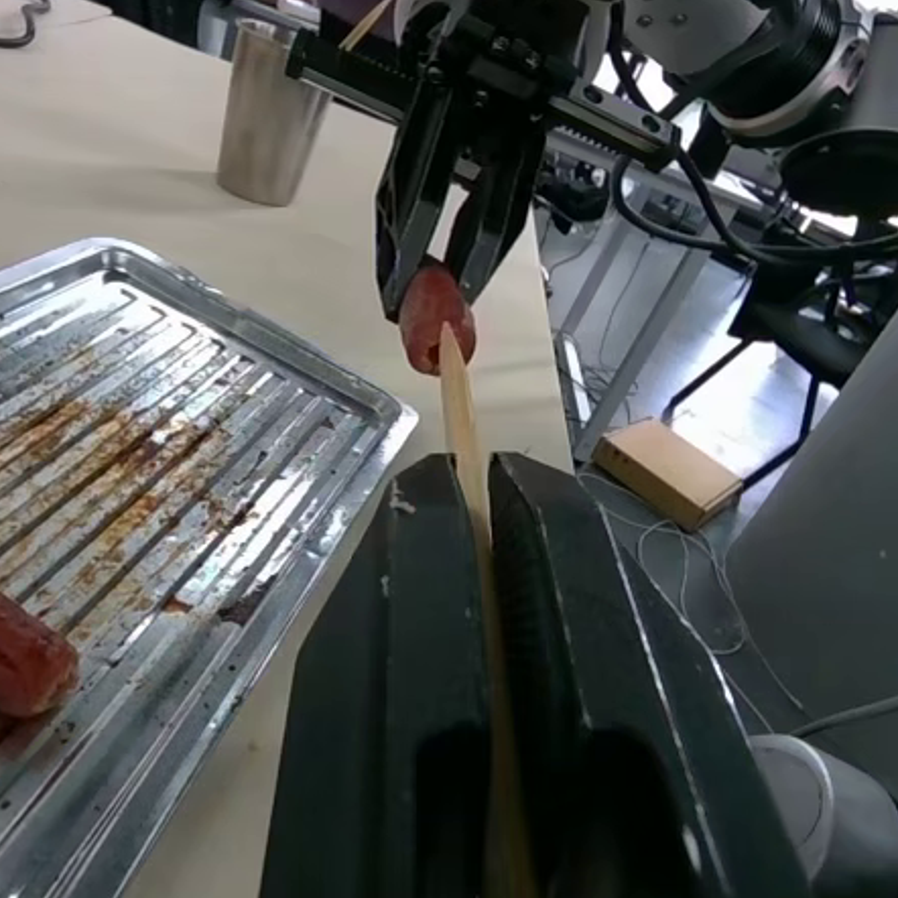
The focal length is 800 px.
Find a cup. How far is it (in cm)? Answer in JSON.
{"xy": [275, 112], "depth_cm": 43.9}
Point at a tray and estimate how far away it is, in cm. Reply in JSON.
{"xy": [153, 468], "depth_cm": 23.6}
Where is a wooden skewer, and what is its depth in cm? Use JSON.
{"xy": [508, 864], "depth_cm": 6.2}
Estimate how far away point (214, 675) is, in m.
0.181
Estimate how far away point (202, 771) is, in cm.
16.7
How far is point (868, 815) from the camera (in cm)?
35.0
